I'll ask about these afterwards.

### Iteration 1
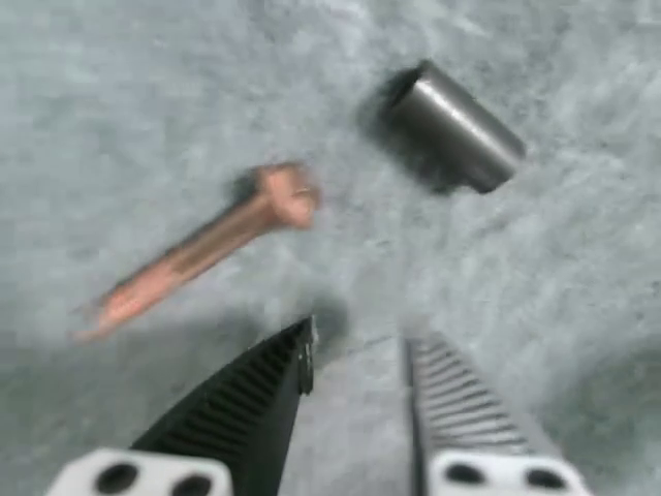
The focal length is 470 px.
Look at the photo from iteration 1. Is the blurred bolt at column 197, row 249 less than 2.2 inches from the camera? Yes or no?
No

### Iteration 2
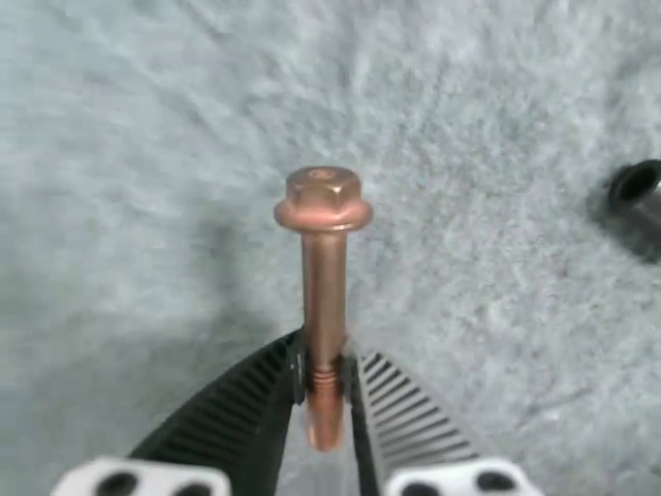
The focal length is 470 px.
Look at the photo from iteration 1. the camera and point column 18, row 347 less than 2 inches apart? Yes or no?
No
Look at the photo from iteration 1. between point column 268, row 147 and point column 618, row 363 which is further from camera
point column 618, row 363
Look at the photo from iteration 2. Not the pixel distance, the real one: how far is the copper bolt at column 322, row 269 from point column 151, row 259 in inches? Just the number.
3.0
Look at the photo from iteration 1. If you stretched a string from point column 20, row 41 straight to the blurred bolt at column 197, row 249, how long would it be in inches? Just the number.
2.4
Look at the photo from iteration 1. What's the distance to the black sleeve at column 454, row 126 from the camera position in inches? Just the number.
4.5
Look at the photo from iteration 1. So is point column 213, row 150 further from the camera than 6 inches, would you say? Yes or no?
No
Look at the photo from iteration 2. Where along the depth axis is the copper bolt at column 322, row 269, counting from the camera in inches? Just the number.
4.1
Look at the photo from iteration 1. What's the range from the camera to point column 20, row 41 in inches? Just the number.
4.1
